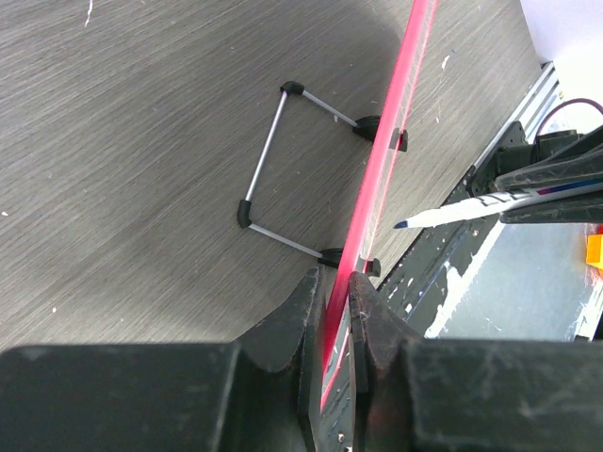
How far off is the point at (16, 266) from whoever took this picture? Around 0.294 m.
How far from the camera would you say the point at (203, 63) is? Around 0.369 m.
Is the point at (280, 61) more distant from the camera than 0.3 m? Yes.
